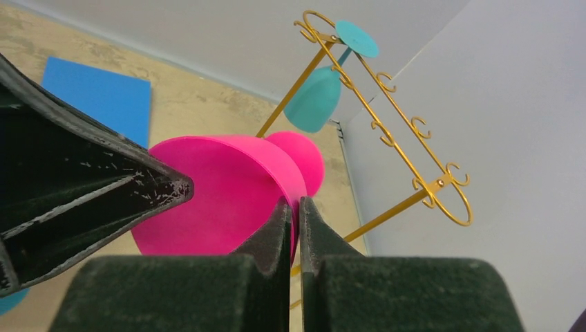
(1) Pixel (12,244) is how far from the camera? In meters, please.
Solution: 0.108 meters
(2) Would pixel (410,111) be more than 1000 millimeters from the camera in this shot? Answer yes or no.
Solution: No
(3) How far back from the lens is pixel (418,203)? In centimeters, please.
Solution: 66.7 centimeters
